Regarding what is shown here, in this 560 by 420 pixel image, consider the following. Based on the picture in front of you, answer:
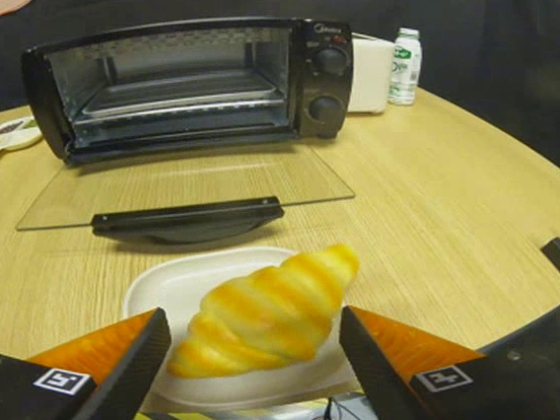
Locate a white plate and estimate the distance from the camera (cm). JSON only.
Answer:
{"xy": [166, 285], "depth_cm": 24.1}

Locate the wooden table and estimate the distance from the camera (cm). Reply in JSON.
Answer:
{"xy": [461, 199], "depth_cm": 36.0}

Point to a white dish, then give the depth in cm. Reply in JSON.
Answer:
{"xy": [6, 138], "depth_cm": 44.0}

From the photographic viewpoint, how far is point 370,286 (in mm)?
255

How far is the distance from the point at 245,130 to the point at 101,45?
0.210 metres

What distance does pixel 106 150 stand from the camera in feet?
1.174

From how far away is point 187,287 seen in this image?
0.791ft

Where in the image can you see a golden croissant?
(263, 312)

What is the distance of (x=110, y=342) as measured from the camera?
0.356ft

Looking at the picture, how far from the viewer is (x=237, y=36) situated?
1.070 ft

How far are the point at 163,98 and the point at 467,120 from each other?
563mm

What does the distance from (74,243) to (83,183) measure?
0.115 m

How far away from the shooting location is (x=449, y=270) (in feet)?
0.885

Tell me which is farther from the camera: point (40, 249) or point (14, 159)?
point (14, 159)

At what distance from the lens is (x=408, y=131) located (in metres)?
0.498

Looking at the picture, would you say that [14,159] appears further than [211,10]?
No

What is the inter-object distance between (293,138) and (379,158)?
4.69 inches

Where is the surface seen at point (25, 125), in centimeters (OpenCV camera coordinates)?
(-50.0, -19.2, 49.4)

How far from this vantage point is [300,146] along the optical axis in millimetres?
432

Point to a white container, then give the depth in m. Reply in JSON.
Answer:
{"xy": [371, 74], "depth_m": 0.477}

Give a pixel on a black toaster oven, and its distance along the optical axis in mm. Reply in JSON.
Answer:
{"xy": [197, 85], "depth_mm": 430}

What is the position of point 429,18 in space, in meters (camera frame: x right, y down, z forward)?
(0.472, -0.659, 0.771)

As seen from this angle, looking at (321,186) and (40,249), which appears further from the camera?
(321,186)
